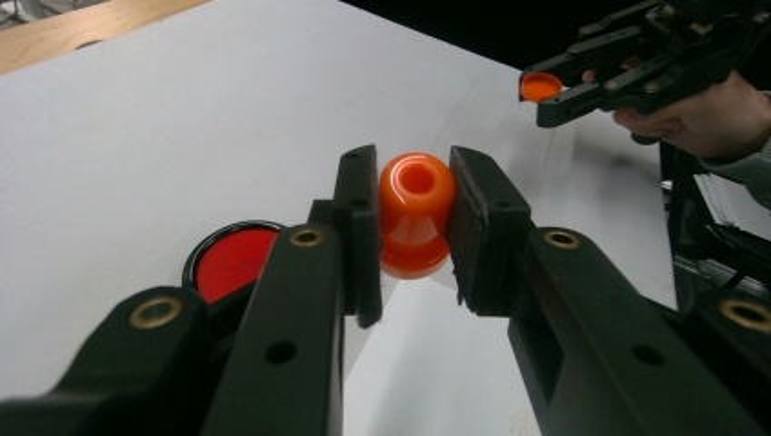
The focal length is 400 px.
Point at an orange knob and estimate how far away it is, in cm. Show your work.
Pixel: (415, 177)
Edge pixels: (417, 153), (417, 277)
Apparent span = 277 - 153 = 124 px
Real span ≈ 3.2 cm
Depth = focal length · real span / apparent span = 400 · 3.2 / 124 = 10.3 cm
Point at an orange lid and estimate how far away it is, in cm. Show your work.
Pixel: (539, 88)
Edge pixels: (520, 87), (560, 87)
Apparent span = 560 - 520 = 40 px
Real span ≈ 2.7 cm
Depth = focal length · real span / apparent span = 400 · 2.7 / 40 = 27.0 cm
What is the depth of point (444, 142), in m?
0.335
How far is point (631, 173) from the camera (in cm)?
36.0
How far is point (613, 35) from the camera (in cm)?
27.9
